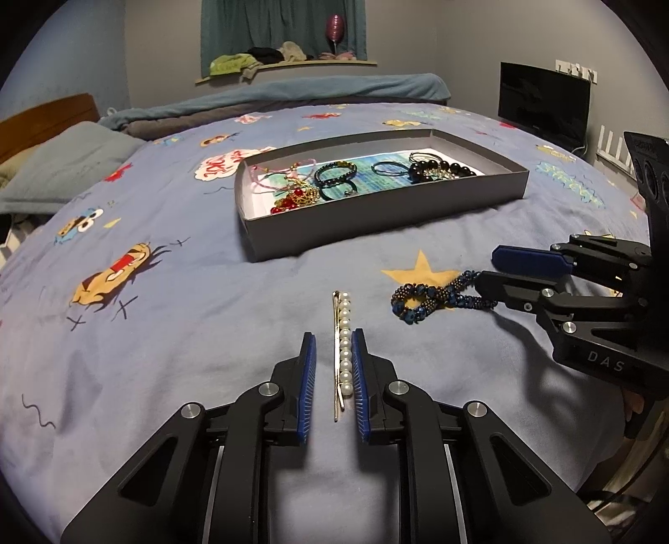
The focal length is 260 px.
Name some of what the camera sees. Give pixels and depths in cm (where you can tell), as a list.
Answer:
- folded blanket [293, 90]: 95.0 cm
- dark monitor [543, 99]
- pearl hair pin [342, 347]: 11.9 cm
- blue beaded bracelet [435, 295]
- grey shallow box [376, 217]: 18.0 cm

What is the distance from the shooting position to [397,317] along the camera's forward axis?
136 millimetres

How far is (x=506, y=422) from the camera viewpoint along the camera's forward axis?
8.9 centimetres

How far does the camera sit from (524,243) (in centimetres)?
16.6

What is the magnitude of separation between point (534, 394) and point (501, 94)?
6.536ft

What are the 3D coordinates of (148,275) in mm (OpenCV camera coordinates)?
(-138, -1, 156)

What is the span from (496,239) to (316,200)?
164 millimetres

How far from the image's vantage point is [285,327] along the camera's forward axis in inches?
5.05

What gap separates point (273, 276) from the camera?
157 millimetres

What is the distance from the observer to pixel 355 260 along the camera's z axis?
0.541 feet

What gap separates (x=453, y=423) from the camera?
0.213 feet

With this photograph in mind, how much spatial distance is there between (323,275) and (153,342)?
0.355 feet

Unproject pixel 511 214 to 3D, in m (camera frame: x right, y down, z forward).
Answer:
(0.166, -0.058, 0.196)

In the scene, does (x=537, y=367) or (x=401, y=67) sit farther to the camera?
(x=401, y=67)

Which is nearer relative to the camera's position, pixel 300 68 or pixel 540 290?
pixel 540 290

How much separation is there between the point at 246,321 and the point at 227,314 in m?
0.013

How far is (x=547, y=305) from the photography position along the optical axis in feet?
0.293

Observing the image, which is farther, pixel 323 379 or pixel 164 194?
pixel 164 194
